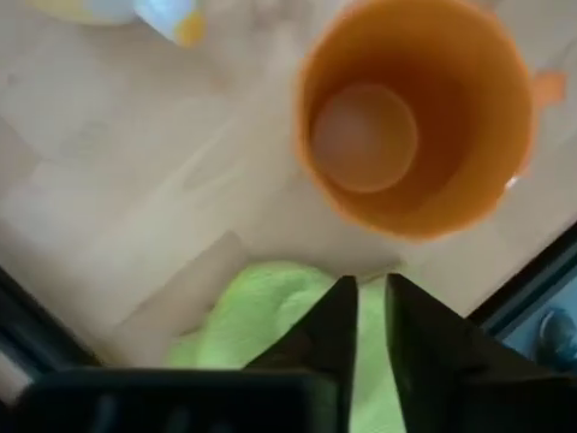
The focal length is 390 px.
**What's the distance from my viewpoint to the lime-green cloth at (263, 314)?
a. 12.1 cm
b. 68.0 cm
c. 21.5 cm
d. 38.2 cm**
c

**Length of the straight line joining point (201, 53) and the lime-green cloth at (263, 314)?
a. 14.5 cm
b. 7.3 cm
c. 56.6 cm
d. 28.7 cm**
a

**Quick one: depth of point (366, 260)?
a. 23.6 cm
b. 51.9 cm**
a

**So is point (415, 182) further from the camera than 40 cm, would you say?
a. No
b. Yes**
a

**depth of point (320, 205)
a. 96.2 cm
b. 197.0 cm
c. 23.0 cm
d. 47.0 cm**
c

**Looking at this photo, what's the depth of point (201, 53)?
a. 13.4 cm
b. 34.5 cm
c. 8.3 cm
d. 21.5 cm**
d

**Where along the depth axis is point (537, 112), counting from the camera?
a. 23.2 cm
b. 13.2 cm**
a

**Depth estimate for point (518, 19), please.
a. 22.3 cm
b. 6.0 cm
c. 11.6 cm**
a

